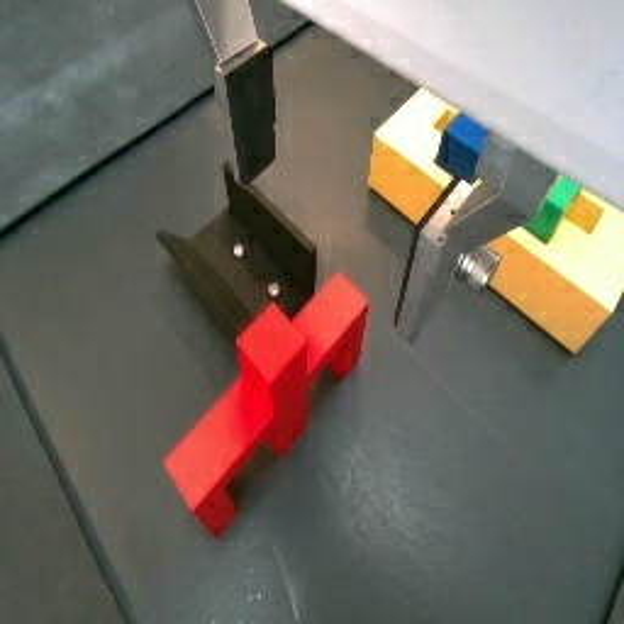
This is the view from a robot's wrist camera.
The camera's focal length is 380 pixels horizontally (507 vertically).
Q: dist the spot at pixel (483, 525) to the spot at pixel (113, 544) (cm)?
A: ~26.6 cm
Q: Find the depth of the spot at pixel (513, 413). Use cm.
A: Its depth is about 30.8 cm.
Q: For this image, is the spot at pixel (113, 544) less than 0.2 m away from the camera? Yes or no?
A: No
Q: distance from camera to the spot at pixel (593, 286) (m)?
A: Depth: 0.293 m.
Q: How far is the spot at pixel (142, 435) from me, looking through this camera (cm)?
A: I'd estimate 30.3 cm.
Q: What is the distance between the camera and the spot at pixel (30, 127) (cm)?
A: Estimated at 40.0 cm.
